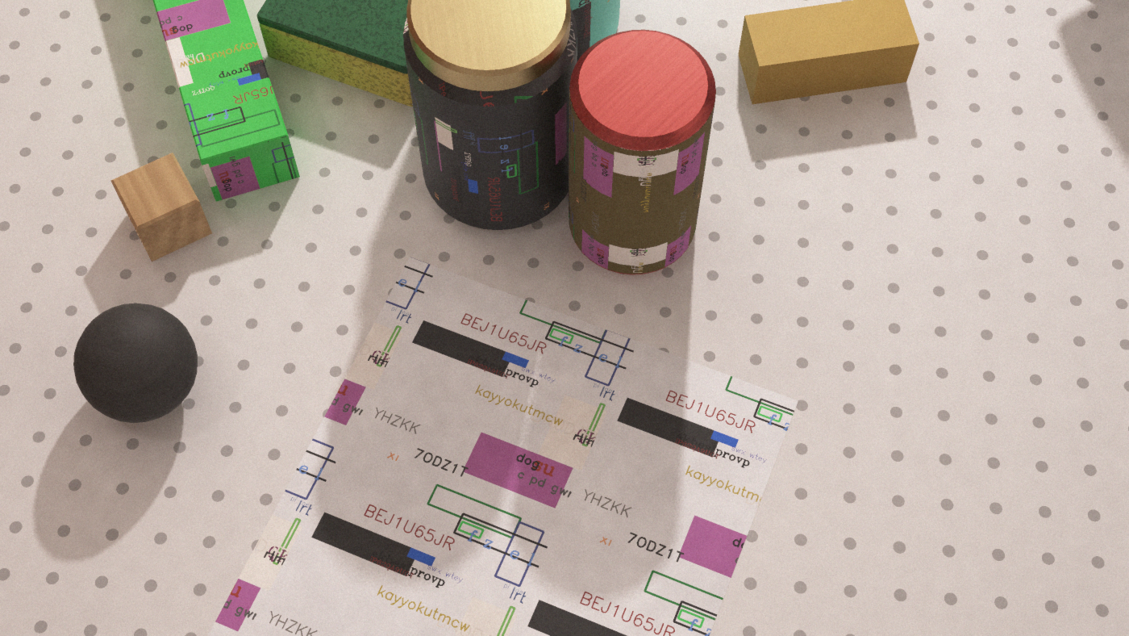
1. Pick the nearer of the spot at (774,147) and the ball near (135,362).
The ball near (135,362)
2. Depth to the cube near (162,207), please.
755 mm
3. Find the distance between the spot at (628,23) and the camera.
849 mm
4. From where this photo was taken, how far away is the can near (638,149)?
670 mm
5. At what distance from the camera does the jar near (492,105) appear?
684 mm
